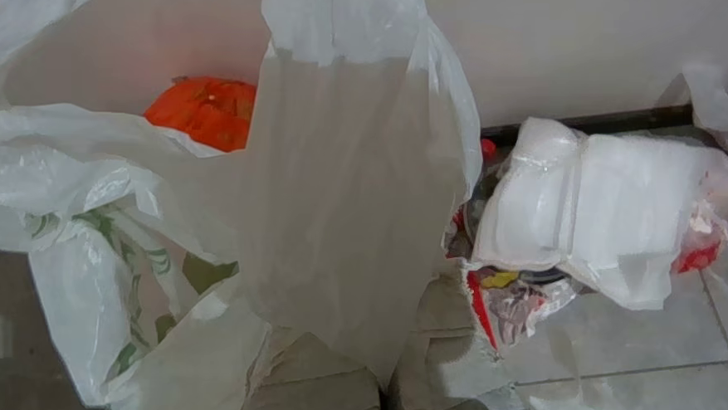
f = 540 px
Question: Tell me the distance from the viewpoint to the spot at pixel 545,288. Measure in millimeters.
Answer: About 719 millimeters.

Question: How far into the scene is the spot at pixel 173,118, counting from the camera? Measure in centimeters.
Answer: It's roughly 54.9 centimeters from the lens.

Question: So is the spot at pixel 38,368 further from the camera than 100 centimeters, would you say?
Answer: no

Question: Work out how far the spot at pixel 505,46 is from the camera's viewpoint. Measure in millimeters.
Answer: It's 669 millimeters away.

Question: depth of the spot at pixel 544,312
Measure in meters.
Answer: About 0.747 meters.

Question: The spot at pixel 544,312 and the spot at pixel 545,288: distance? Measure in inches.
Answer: Roughly 1.8 inches.

